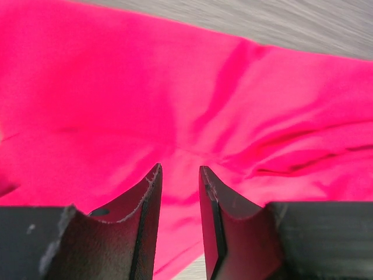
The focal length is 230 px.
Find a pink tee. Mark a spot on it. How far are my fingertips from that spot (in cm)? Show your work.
Where the fingertips would meet: at (181, 169), depth ~ 14.9 cm
Pink tee: at (116, 87), depth ~ 19.4 cm
Forward = object depth - fingertip depth = 19.4 - 14.9 = 4.5 cm
Right of the fingertips ~ -5.7 cm
Down from the fingertips ~ -6.4 cm
Straight-line distance = sqrt(forward**2 + right**2 + down**2) = sqrt(4.5**2 + (-5.7)**2 + (-6.4)**2) = 9.7 cm
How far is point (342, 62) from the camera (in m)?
0.27
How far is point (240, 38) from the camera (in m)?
0.22
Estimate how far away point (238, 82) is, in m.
0.23
